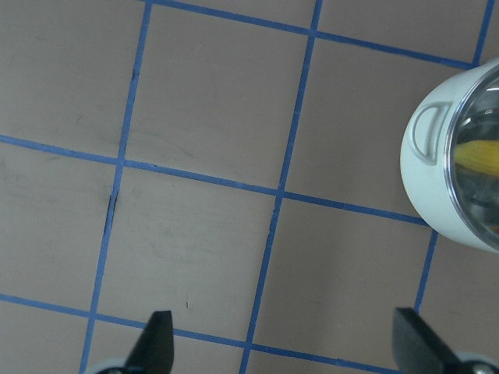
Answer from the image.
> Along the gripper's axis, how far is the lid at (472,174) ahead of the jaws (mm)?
Close to 318 mm.
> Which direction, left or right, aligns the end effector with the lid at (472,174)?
Right, that's it.
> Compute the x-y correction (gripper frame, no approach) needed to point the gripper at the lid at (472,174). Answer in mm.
Shift 277 mm right and 42 mm up.
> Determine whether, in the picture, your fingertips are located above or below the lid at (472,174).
In the picture, the fingertips are below the lid at (472,174).
